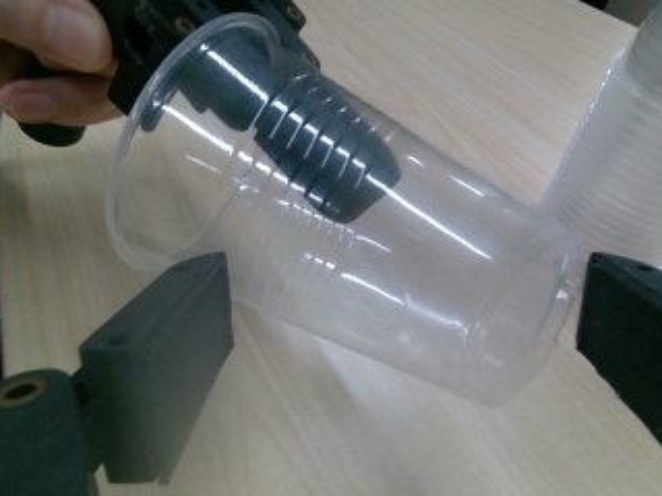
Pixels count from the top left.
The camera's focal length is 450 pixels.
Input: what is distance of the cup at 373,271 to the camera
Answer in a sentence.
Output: The distance from the camera to the cup at 373,271 comes out to 4.4 inches.
